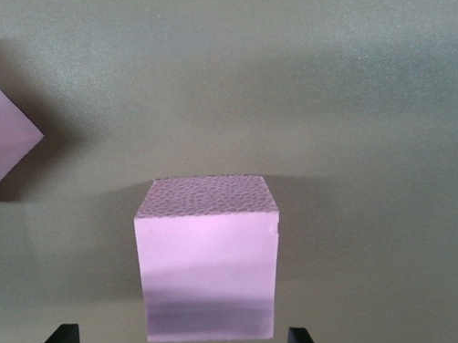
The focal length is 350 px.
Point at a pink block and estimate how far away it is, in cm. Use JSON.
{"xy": [206, 230], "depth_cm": 14.6}
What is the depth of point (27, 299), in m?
0.230
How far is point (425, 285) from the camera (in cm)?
21.9
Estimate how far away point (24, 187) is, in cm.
20.4
